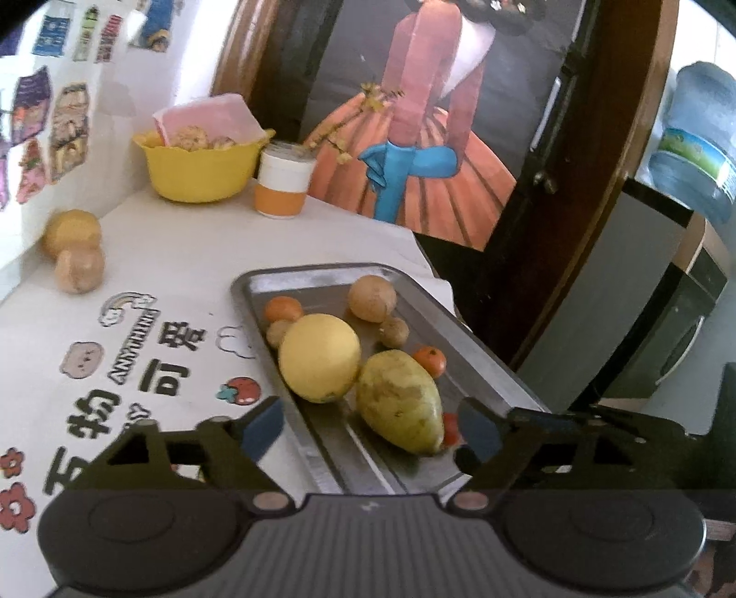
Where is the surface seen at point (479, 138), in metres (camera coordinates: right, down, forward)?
(0.285, -0.470, 0.767)

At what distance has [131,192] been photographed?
409mm

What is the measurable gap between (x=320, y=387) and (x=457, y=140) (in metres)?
0.79

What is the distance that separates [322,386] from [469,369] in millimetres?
156

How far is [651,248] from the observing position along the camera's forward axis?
1.755ft

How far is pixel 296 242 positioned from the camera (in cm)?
43.3

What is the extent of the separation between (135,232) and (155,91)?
26.1 centimetres

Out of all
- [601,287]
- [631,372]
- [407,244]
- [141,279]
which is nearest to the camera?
[141,279]

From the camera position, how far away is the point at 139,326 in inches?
8.95

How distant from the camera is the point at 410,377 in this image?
0.20m

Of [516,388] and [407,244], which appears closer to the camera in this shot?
[516,388]

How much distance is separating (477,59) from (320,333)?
0.83 metres

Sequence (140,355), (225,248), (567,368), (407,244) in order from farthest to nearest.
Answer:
(567,368) > (407,244) > (225,248) > (140,355)

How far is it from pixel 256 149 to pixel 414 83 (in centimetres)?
48.8

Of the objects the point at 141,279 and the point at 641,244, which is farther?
the point at 641,244

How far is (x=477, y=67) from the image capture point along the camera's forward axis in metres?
0.65

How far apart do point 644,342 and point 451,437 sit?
61.6 centimetres

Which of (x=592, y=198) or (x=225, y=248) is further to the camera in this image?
(x=592, y=198)

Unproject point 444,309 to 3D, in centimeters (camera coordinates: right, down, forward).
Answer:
(7.9, -0.9, 35.7)

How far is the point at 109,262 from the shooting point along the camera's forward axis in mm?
273

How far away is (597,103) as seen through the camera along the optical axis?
0.65 metres

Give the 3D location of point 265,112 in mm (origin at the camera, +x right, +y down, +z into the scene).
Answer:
(-247, -487, 674)

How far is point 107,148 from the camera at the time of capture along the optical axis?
0.30 m
